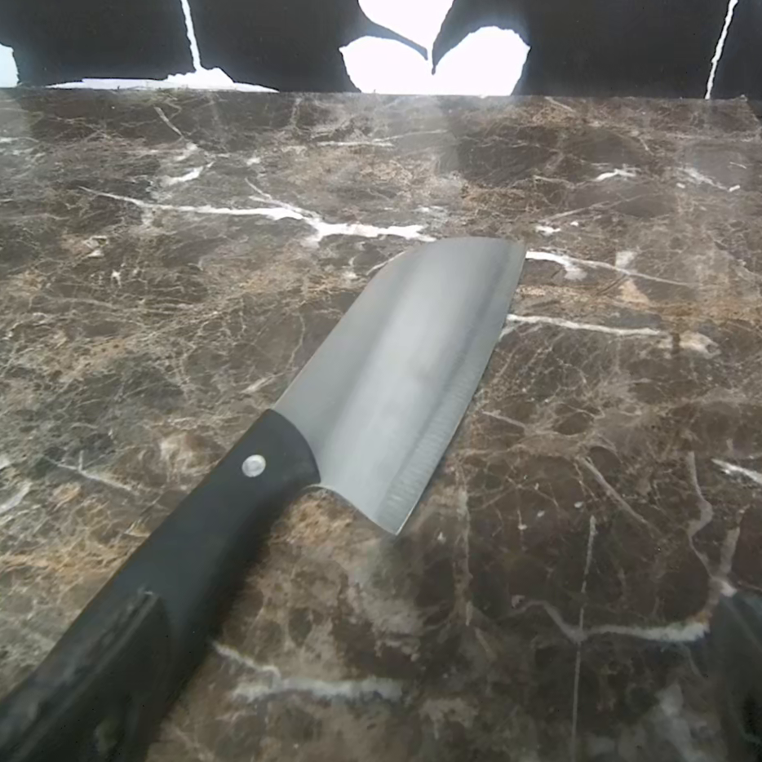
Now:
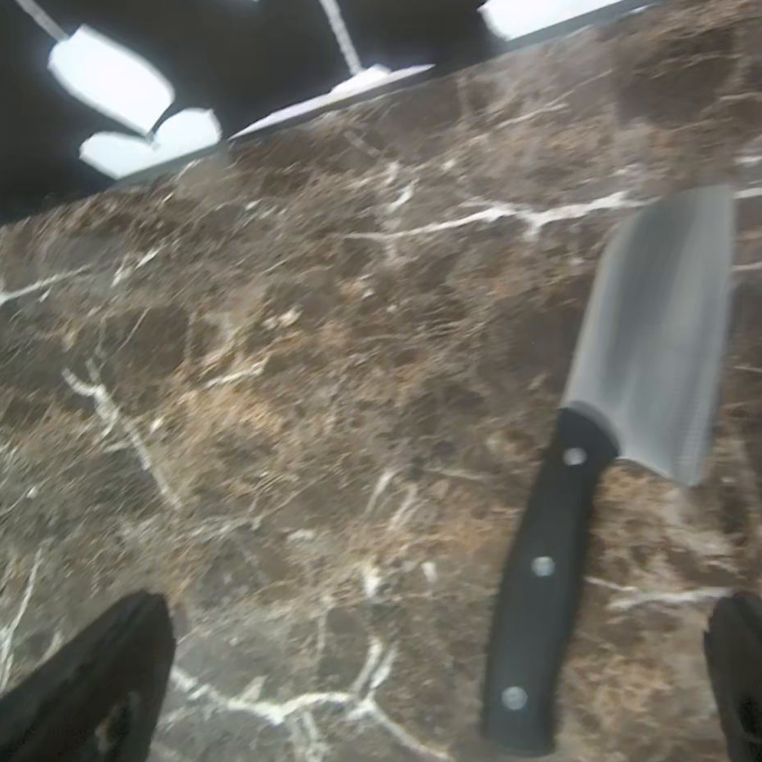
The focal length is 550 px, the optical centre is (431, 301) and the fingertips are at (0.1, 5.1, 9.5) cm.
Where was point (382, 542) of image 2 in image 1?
out of view
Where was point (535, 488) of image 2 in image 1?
[180, 505]
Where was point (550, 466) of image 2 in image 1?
[213, 476]
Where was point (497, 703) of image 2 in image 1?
out of view
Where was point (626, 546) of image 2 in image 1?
[288, 606]
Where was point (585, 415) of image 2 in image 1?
[286, 422]
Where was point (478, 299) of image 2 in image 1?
[225, 287]
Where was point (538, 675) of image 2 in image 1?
out of view
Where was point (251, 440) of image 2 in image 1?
out of view
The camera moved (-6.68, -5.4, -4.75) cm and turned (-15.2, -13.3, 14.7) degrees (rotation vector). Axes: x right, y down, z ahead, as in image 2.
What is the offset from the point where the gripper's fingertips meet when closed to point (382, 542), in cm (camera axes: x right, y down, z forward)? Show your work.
Match in image 1: out of view, so can't triangulate
Depth ≈ 26.2 cm
Right of the camera ≈ -2.3 cm
Down from the camera ≈ 10.7 cm
From the fingertips = (right, down, depth) − fingertips = (-2.3, 10.7, 26.2) − (0.1, 5.1, 9.5) = (-2.4, 5.6, 16.7) cm
If I closed now, would that point be between the fingertips? no
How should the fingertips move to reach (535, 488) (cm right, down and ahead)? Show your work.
Match in image 1: (180, 505)
Lens distortion: small
With the camera's turn undone = (180, 505) rotated by (15.2, 13.3, -14.7) degrees = (366, 378)
Shift in x = 366 − 535 = -169 px
Pixels from centre = 366 − 431 = -65 px
Depth = (focal length × move right − pixels from centre × move ahead) / shift = (550 × (-6.68) − (-65) × (-4.75)) / (-169) = (-3674 − 308.75) / (-169) = -3982.75 / (-169) = 23.6 cm
Right of the camera ≈ 4.5 cm
Down from the camera ≈ 7.5 cm
From the fingertips = (right, down, depth) − fingertips = (4.5, 7.5, 23.6) − (0.1, 5.1, 9.5) = (4.4, 2.4, 14.1) cm
If I closed now, would that point be between the fingertips? no
